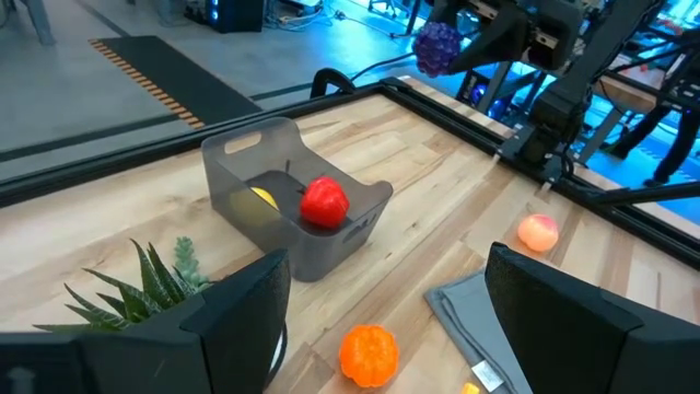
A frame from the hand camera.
Measure the width of the red fruit at (324, 206) from the image. (Unit: cm) No need to be exact. Reply in plain English.
Around 5 cm, I'd say.

